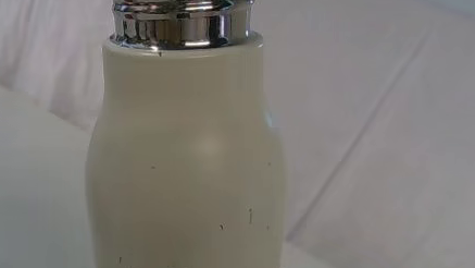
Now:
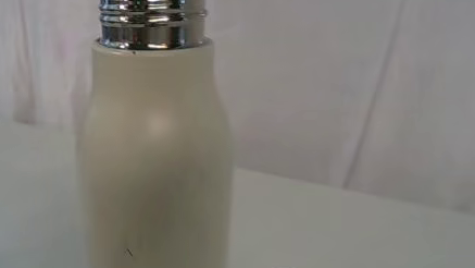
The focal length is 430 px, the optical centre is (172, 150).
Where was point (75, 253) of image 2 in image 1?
[27, 225]
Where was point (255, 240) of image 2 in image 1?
hidden
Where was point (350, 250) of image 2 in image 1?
out of view
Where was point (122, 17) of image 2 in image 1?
moved
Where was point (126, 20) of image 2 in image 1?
moved
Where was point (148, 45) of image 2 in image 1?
moved
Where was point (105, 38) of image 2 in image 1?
moved
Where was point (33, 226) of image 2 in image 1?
out of view
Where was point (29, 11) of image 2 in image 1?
out of view
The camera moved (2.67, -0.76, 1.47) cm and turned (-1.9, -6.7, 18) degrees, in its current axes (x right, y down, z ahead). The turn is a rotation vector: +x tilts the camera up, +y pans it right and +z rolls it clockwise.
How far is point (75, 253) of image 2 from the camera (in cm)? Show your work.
Same point in image 1: (27, 225)
Lens distortion: small
Corrected for the turn = (27, 225) rotated by (1.9, 6.7, -18) degrees = (108, 241)
Shift in x = 108 − 75 = 33 px
Pixels from centre = 108 − 172 = -64 px
Depth = (focal length × move right − pixels from centre × move ahead) / shift = (430 × 2.67 − (-64) × 1.47) / 33 = (1148.1 − (-94.08)) / 33 = 1242.18 / 33 = 37.6 cm
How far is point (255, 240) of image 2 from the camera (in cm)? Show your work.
Same point in image 1: hidden, so can't triangulate
Depth ≈ 39.7 cm
